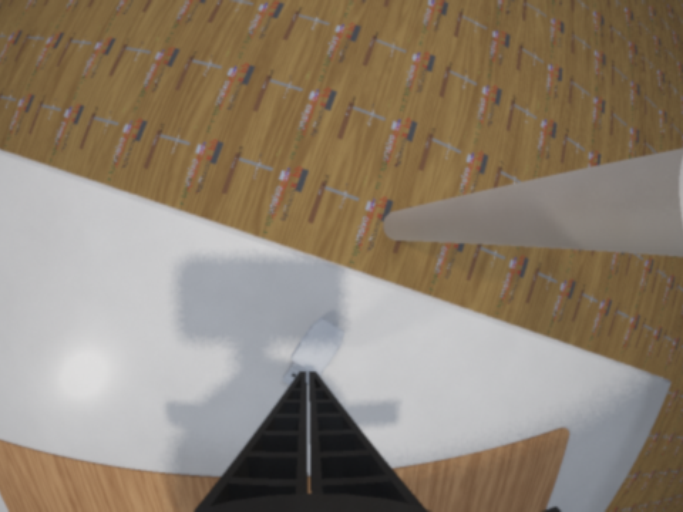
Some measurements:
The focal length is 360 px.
Checking: how far is the spot at pixel (306, 323) from the plug at (315, 349)?
0.5 in
Depth reading at the plug at (315, 349)?
6.4 in
Compared with the spot at pixel (582, 468), is the spot at pixel (426, 286) closer to the camera?
No
